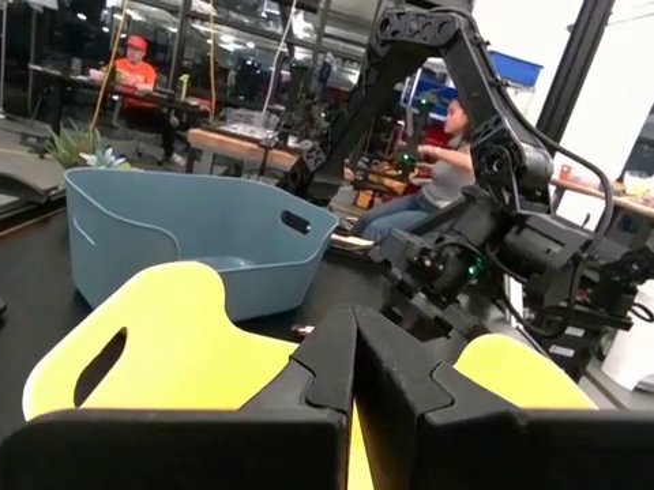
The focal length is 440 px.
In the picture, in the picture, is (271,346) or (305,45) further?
(305,45)

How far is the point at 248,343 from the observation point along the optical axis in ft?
1.05

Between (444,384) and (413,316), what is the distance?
0.40 metres

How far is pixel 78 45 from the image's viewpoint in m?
3.77

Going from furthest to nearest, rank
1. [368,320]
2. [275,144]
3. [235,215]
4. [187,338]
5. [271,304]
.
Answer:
[275,144] > [235,215] > [271,304] > [187,338] > [368,320]

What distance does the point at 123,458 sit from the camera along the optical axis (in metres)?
0.04

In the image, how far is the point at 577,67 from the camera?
727mm

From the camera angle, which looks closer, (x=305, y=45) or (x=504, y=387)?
(x=504, y=387)

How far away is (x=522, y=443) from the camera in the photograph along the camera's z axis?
0.04 m

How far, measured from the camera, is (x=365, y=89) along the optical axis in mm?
627

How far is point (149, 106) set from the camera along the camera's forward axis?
3558 millimetres

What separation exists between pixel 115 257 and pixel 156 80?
3729mm

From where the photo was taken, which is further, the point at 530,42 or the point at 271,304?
the point at 530,42

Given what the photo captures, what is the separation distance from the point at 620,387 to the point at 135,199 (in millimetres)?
2905

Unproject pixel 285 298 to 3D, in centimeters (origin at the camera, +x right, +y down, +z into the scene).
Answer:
(-4.9, 6.3, 51.8)

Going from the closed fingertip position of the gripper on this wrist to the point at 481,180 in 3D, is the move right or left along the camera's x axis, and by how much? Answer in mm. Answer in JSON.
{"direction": "right", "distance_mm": 153}

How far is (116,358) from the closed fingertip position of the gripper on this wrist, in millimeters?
203

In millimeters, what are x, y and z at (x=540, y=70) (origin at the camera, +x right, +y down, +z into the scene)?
(1791, -1475, 3774)

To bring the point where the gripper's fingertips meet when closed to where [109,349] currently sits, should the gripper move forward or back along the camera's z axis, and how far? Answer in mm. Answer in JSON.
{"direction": "forward", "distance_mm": 141}

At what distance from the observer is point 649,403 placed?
98.75 inches

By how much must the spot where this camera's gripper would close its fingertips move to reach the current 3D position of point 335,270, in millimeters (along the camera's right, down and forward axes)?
(8, 21, 618)

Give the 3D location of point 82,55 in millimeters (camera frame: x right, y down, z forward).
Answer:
(-2162, -1679, 3792)

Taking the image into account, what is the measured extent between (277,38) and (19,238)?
3.79 meters

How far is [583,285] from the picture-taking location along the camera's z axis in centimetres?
84.0

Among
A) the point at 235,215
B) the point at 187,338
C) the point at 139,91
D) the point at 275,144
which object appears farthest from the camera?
the point at 139,91

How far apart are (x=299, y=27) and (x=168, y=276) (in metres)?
3.88

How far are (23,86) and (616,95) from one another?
5.02 metres
